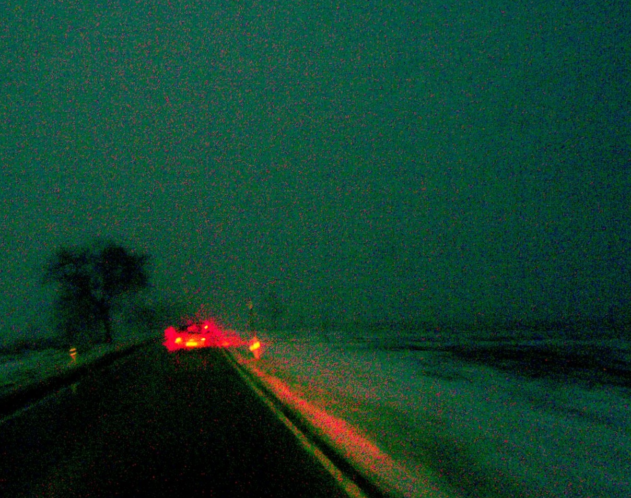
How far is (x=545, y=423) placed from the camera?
8482mm

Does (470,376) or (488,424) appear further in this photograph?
(470,376)

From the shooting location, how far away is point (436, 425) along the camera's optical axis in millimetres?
7746

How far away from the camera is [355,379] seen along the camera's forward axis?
44.2 ft

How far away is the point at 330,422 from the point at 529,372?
900 cm

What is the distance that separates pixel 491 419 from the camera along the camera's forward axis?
8359 mm

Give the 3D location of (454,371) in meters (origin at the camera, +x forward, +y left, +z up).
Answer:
(15.63, -3.74, -3.51)

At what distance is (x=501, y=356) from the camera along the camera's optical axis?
64.0ft

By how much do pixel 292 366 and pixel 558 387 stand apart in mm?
7190

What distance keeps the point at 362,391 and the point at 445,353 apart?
10.4m

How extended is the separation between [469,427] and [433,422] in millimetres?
502

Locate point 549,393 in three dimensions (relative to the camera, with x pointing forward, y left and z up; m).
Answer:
(11.35, -4.46, -2.93)

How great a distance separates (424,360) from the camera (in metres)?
18.6

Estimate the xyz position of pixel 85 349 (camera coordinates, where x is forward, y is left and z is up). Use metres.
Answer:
(16.79, 8.32, -3.51)

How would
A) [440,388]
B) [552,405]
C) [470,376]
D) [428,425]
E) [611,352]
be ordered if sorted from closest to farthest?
[428,425] → [552,405] → [440,388] → [470,376] → [611,352]

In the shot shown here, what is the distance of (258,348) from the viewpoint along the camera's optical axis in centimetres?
1869

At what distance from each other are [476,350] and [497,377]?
25.2ft

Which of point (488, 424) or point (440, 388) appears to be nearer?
point (488, 424)

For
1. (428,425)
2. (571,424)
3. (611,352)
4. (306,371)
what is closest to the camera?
(428,425)

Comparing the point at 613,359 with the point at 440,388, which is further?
the point at 613,359

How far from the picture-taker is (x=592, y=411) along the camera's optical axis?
372 inches

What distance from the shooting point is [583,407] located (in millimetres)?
9838

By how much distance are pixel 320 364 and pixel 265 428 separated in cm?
1099
